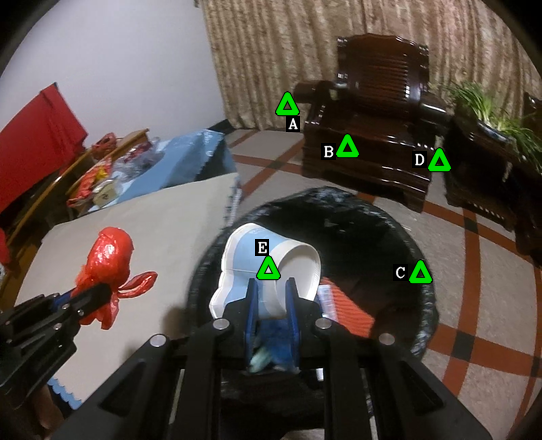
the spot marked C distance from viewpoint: 21.3 cm
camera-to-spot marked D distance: 121.8 cm
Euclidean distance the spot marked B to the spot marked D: 98.9 cm
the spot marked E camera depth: 12.3 cm
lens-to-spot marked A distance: 187.2 cm
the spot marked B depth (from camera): 101.1 cm
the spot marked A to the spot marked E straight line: 221.2 cm
